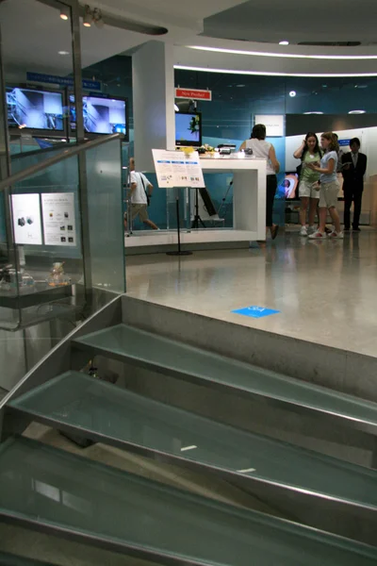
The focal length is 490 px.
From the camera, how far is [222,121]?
11312 millimetres

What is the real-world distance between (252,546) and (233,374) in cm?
82

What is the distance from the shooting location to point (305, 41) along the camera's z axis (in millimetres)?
9289

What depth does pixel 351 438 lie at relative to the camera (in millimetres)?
2160

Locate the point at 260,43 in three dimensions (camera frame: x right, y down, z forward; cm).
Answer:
(111, -369, 760)

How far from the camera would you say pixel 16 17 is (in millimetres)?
5359

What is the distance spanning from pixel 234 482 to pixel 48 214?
1.89 m

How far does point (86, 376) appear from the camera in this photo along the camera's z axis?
9.37 feet

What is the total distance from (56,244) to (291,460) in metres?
1.88

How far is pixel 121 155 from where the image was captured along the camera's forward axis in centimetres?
331

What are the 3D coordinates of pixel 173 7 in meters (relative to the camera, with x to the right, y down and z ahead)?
(-0.15, -2.85, 5.09)

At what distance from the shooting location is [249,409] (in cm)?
263

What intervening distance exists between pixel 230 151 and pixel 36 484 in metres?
5.10

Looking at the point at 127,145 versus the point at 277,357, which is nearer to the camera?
the point at 277,357

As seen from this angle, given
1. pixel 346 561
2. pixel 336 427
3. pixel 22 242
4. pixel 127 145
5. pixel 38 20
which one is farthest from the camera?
pixel 127 145

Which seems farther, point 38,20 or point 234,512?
point 38,20

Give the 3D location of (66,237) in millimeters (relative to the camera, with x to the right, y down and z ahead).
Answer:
(-759, -284, 3061)

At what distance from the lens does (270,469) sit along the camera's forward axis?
6.62 ft

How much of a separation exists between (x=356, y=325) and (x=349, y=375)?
437 millimetres

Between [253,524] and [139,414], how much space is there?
2.50ft

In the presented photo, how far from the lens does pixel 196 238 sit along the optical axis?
5.93 metres

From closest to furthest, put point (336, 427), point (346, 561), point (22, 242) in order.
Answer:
point (346, 561)
point (336, 427)
point (22, 242)

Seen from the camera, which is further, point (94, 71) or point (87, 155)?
point (94, 71)
